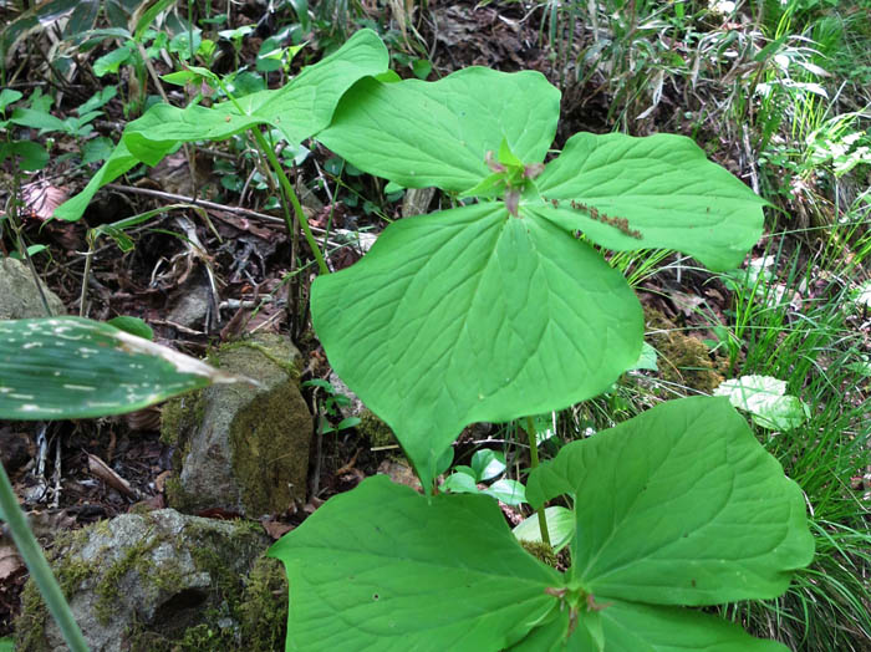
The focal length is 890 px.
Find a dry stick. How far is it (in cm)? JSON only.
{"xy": [209, 205], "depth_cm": 91.6}
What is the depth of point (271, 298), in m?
0.921
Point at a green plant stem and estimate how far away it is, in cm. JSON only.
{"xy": [293, 199], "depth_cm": 61.0}
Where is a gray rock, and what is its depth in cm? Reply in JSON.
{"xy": [243, 434], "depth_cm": 72.5}
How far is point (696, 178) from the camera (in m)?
0.552
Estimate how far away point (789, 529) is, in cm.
53.8
